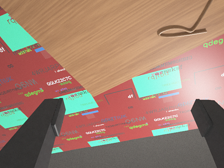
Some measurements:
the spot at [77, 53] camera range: 45.0 centimeters.
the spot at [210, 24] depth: 39.0 centimeters.
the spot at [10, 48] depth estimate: 44.9 centimeters.
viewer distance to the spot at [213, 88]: 51.5 centimeters.
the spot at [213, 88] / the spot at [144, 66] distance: 22.6 centimeters.
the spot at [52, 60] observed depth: 47.1 centimeters.
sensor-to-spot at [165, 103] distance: 56.3 centimeters.
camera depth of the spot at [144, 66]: 46.9 centimeters.
